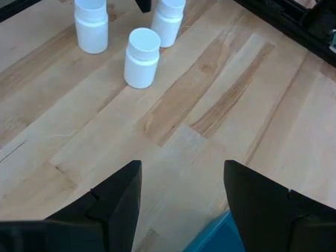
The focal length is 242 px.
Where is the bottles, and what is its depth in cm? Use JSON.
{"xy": [142, 55], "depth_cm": 27.0}
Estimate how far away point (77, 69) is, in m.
0.319
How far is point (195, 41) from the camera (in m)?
0.384
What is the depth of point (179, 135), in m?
0.309
